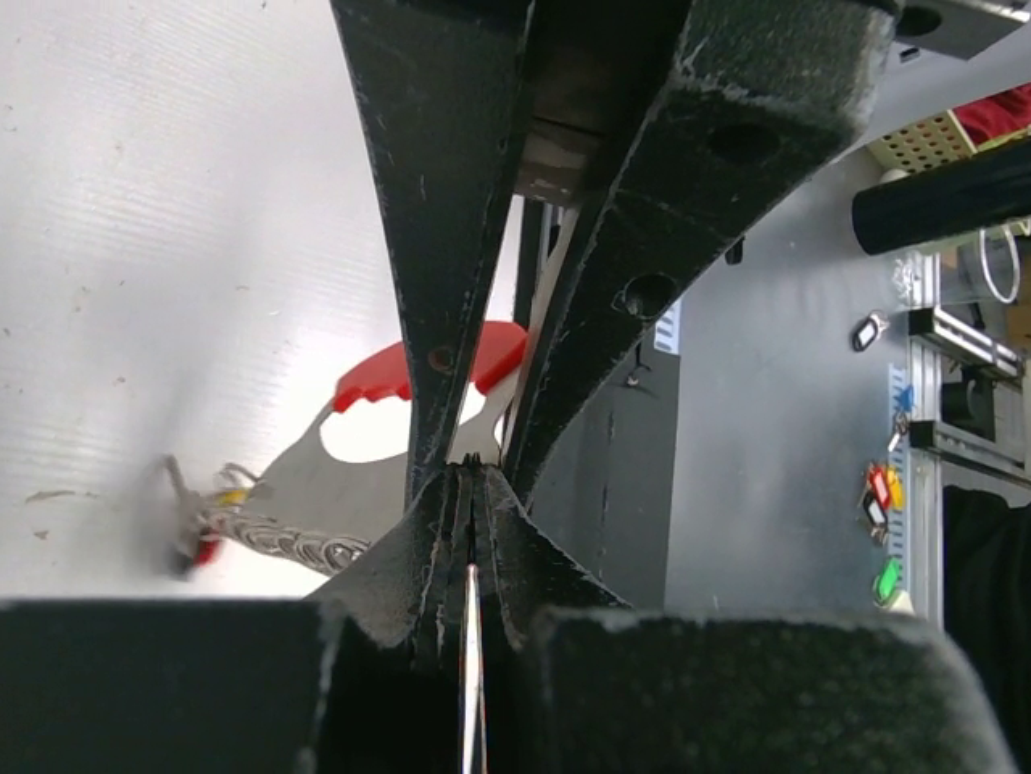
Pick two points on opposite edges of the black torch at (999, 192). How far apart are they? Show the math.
Real size ≈ 6.7 cm
Edges: (988, 150), (1007, 223)
Apparent size = √((1007 - 988)² + (223 - 150)²) = 75 px
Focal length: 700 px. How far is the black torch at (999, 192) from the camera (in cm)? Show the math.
Distance from the camera = focal length · real size / apparent size = 700 · 6.7 / 75 = 62.5 cm
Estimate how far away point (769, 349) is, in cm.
60.0
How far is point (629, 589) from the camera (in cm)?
47.8
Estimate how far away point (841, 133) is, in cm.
7.3
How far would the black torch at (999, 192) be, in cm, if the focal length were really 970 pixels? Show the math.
Distance from the camera = focal length · real size / apparent size = 970 · 6.7 / 75 = 86.7 cm
